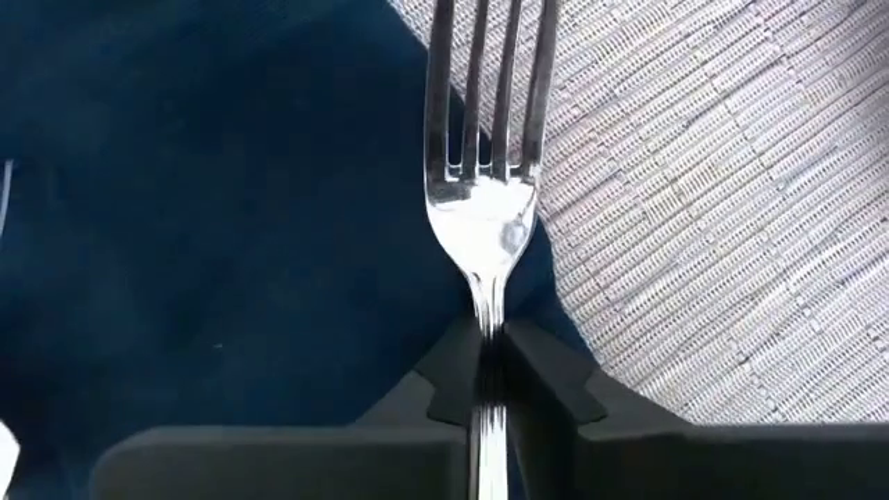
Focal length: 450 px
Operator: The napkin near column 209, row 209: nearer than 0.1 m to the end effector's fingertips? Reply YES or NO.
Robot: YES
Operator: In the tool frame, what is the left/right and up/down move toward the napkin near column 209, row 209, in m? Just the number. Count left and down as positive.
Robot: (0.066, -0.030)
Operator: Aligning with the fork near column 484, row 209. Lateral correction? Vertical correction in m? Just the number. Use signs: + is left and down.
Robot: (0.002, -0.028)
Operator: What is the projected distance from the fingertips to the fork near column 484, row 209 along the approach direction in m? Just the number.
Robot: 0.010
